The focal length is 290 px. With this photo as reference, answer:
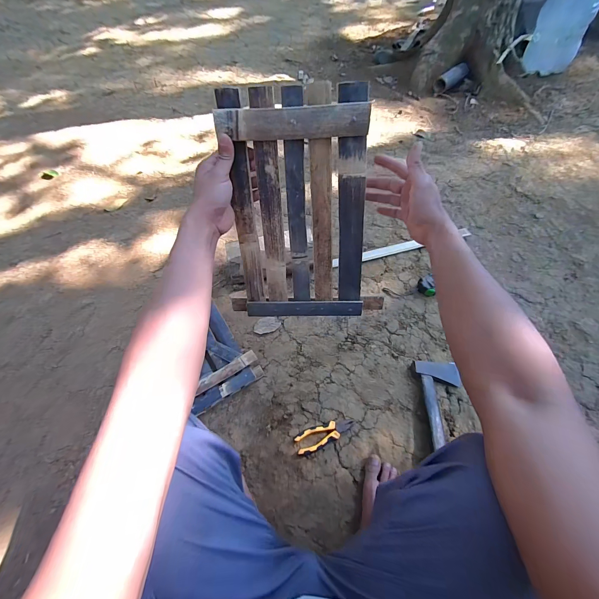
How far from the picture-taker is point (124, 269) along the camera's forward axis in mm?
1049

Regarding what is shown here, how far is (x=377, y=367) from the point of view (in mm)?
800

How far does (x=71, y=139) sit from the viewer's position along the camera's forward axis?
1531 millimetres

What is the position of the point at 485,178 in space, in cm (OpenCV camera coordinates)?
(79.7, -51.6, 123.2)

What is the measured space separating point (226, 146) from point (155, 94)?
1.96 metres

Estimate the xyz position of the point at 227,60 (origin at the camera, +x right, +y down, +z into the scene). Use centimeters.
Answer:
(-51.6, -171.2, 205.7)

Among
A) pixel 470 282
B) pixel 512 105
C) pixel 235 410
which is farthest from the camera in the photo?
pixel 512 105

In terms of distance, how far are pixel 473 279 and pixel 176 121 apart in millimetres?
1829

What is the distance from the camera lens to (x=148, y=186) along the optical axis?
1.31 m

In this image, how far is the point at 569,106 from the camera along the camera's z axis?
155.2 cm

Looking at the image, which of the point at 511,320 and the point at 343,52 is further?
the point at 343,52

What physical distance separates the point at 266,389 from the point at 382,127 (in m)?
1.50

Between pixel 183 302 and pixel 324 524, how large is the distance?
587mm

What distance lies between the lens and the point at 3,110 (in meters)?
1.68

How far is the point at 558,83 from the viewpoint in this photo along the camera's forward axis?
65.97 inches

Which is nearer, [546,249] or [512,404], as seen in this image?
[512,404]

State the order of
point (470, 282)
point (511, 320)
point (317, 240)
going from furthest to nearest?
point (317, 240), point (470, 282), point (511, 320)

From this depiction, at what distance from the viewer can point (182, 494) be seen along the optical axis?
361 millimetres

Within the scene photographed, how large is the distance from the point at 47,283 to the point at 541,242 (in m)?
1.77

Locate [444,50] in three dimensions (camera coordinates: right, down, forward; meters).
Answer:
(0.877, -1.505, 1.741)

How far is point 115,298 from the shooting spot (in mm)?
979

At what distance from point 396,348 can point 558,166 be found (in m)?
1.19

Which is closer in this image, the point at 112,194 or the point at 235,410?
the point at 235,410
